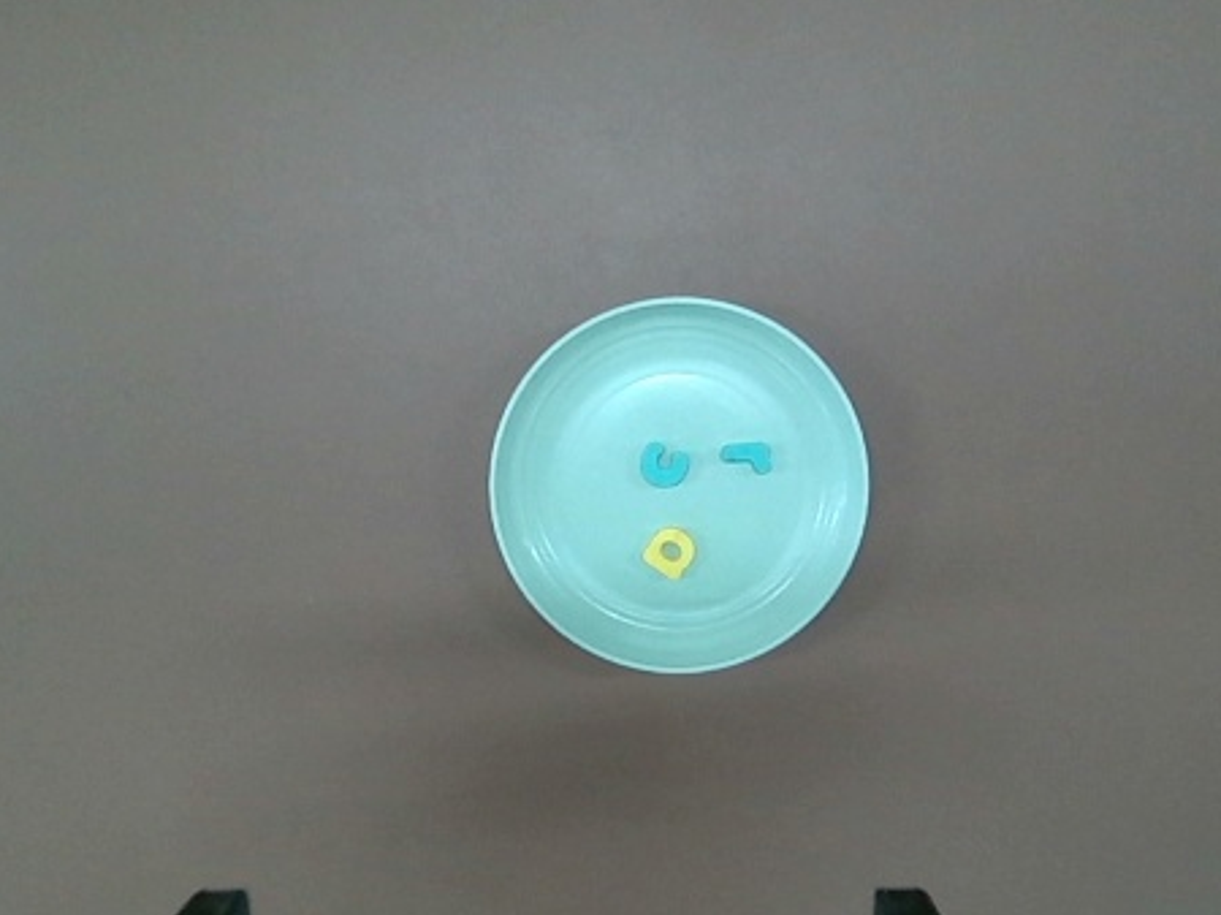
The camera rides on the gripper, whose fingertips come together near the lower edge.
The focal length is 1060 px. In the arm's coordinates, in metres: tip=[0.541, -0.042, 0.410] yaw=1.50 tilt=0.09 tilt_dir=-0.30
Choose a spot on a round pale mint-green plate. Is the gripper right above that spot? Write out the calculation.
Round pale mint-green plate: at (687, 419)
Spot straight below the gripper: (628, 498)
Gap right in the picture: about 0.033 m
Gap up in the picture: about 0.041 m
Picture right, in the arm's axes = (cos(yaw), sin(yaw)) = (cos(1.50), sin(1.50)) = (0.071, 0.997)
Picture up, in the arm's axes = (-sin(yaw), cos(yaw)) = (-0.997, 0.071)
Move = gap right * picture right + gap up * picture up = 0.033 * (0.071, 0.997) + 0.041 * (-0.997, 0.071) = (-0.039, 0.036) m
Goal = tip + move = (0.541, -0.042) + (-0.039, 0.036) = (0.502, -0.006) m
Length of the move = sqrt((-0.039)^2 + 0.036^2) = 0.053 m
Lined up (within 0.02 m)? 0.053 >= 0.02, so no
